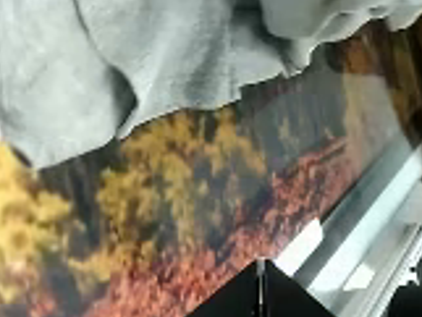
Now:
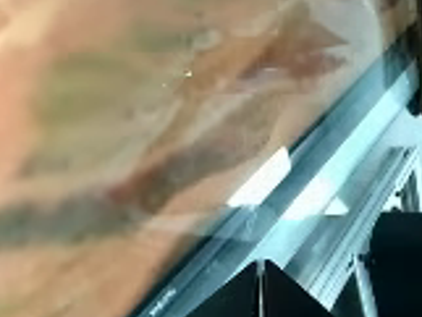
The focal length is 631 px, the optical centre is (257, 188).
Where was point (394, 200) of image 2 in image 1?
[409, 274]
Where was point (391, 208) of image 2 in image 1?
[407, 282]
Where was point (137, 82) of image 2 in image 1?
[170, 187]
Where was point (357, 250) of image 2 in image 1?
out of view
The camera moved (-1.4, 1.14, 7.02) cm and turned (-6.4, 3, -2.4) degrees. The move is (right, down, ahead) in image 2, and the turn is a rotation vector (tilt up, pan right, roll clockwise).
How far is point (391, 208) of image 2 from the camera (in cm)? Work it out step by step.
In image 1: (407, 282)
Lens distortion: small
Without the rotation = (407, 282) rotated by (6.4, -3, 2.4) degrees = (369, 216)
Parallax in x = 369 - 391 = -22 px
Pixels from centre = 369 - 257 = 112 px
Depth = (focal length * move right - pixels from centre * move ahead) / parallax = (631 * (-1.4) - 112 * 7.02) / (-22) = (-883.4 - 786.24) / (-22) = -1669.64 / (-22) = 75.9 cm
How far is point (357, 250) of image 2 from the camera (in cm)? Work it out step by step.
In image 1: out of view, so can't triangulate
Depth by eye: about 66.6 cm
